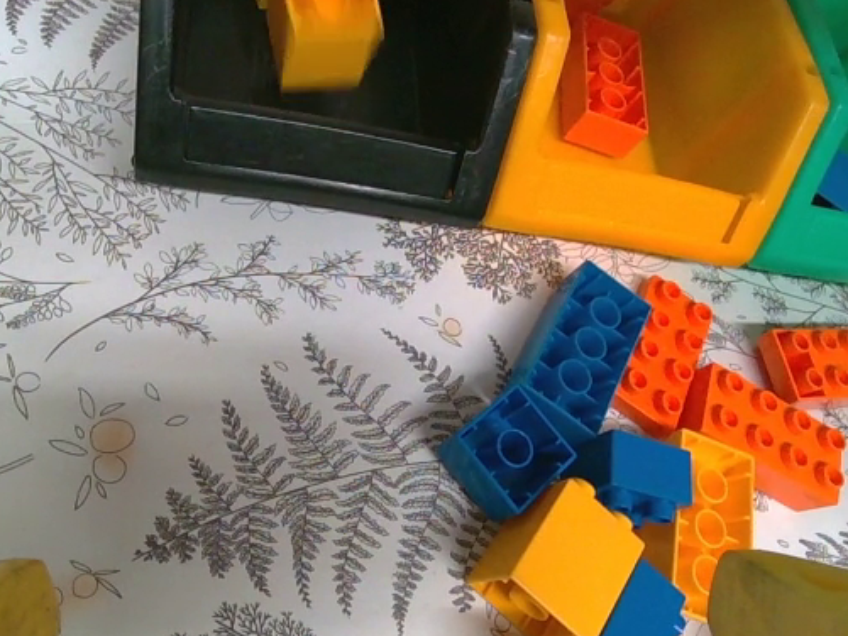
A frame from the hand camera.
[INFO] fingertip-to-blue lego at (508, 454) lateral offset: 0.044 meters right
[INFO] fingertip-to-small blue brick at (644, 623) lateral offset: 0.080 meters right
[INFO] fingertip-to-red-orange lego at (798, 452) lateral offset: 0.162 meters right
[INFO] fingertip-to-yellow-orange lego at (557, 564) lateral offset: 0.053 meters right
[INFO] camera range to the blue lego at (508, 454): 0.222 meters
